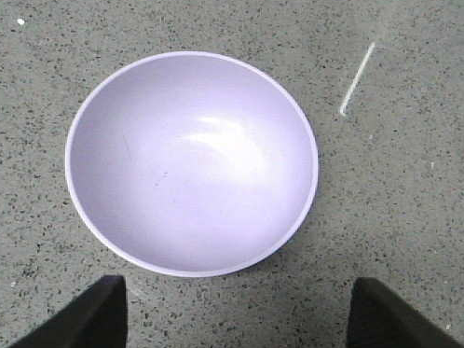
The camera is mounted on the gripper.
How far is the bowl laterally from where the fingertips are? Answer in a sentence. To line the gripper up with the bowl, it needs to move 1.2 in left.
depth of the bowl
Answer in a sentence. In this image, the depth of the bowl is roughly 11.7 in.
